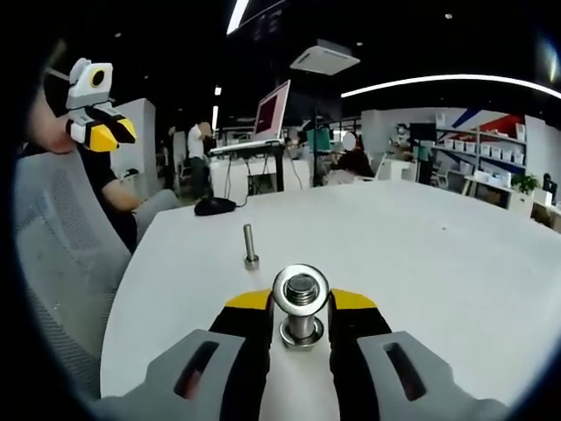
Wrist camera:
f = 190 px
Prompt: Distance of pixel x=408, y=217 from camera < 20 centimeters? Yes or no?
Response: No.

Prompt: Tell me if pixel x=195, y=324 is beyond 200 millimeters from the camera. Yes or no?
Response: No.

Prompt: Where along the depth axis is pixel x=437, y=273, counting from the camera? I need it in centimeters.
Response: ~18.3 centimeters.

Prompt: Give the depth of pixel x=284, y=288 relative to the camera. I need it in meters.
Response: ~0.114 meters.

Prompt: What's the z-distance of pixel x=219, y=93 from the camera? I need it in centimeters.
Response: ~385.4 centimeters.

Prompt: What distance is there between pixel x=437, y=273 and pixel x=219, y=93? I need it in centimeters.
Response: ~526.0 centimeters.

